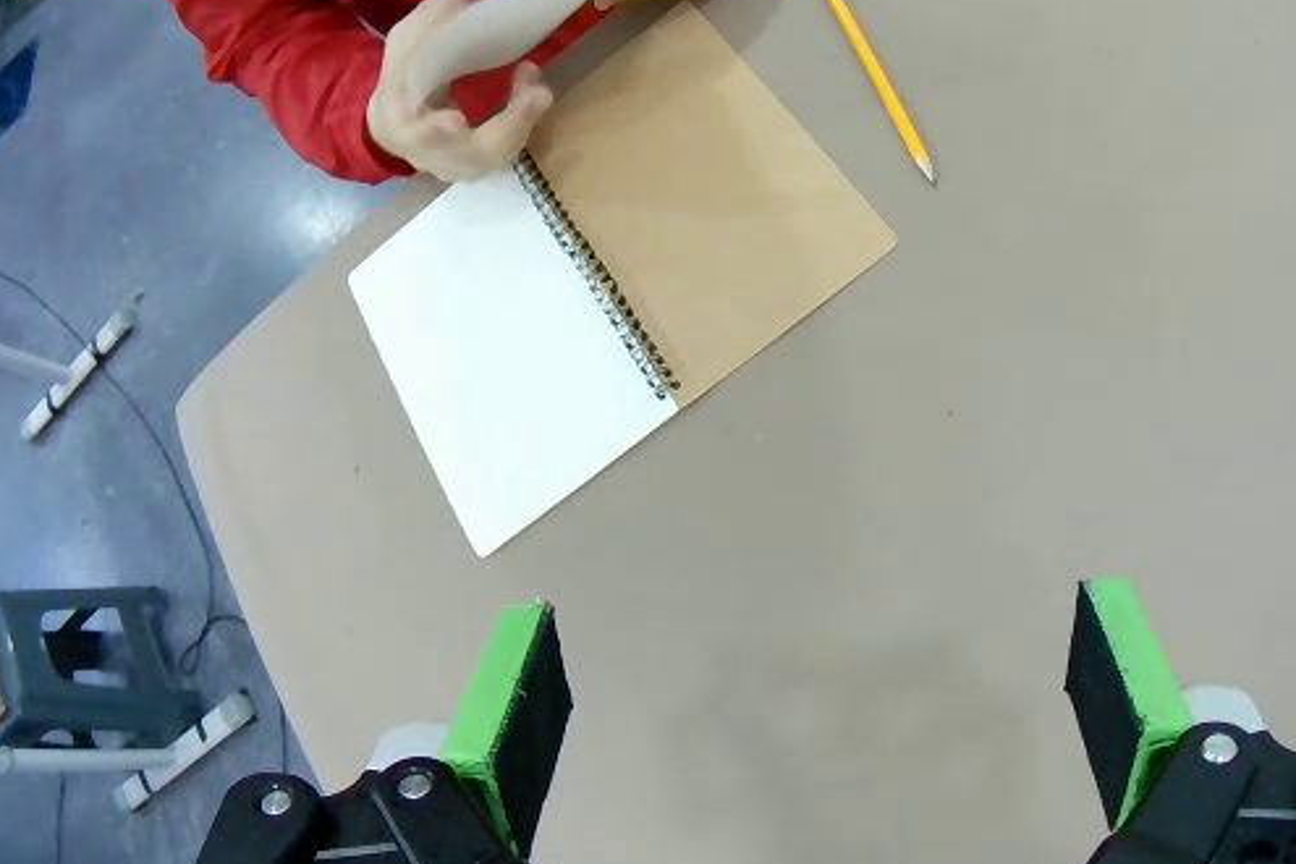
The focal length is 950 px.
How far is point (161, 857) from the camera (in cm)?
145.9
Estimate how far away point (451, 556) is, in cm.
49.7
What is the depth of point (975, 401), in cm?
43.4
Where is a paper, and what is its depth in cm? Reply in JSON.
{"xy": [524, 394], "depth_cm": 50.9}
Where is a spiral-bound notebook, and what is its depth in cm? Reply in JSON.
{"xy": [582, 289], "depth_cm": 51.5}
